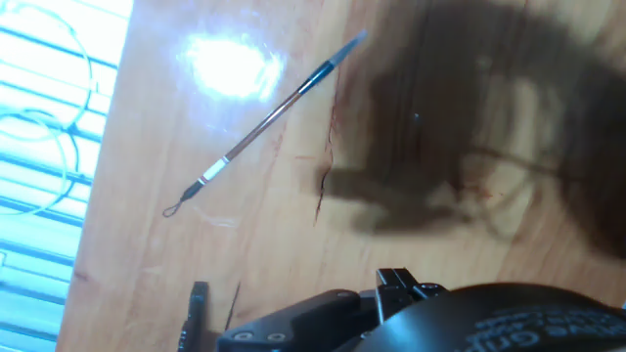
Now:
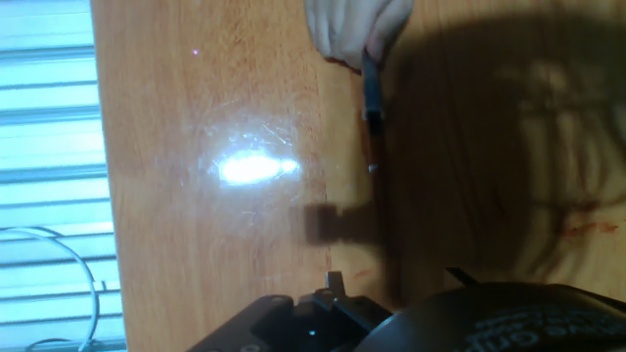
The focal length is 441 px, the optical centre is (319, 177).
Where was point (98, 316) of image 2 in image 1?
[87, 108]
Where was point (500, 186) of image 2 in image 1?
[425, 134]
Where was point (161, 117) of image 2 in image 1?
out of view
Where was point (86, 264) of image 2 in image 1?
[91, 64]
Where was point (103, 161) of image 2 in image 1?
out of view
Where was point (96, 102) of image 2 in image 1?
out of view
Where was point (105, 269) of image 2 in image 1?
[105, 74]
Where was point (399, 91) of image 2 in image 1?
[383, 32]
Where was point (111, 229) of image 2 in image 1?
[121, 44]
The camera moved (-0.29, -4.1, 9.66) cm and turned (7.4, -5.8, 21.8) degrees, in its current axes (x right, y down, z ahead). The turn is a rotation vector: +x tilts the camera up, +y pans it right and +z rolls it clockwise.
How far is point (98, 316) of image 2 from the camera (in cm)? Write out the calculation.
In image 1: (87, 108)
Lens distortion: small
With the camera's turn undone = (87, 108) rotated by (-7.4, 5.8, -21.8) degrees = (142, 244)
Disparity in y = 244 - 316 = -72 px
Pixels from centre = 244 - 177 = 67 px
Depth = (focal length * move down - pixels from centre * move ahead) / disparity = (441 * (-4.1) - 67 * 9.66) / (-72) = (-1808.1 - 647.22) / (-72) = -2455.32 / (-72) = 34.1 cm
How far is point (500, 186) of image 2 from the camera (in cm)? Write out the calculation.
In image 1: (425, 134)
Lens distortion: small
With the camera's turn undone = (425, 134) rotated by (-7.4, 5.8, -21.8) degrees = (458, 144)
Disparity in x = 458 - 500 = -42 px
Pixels from centre = 458 - 319 = 139 px
Depth = (focal length * move right - pixels from centre * move ahead) / disparity = (441 * (-0.29) - 139 * 9.66) / (-42) = (-127.89 - 1342.74) / (-42) = -1470.63 / (-42) = 35.0 cm
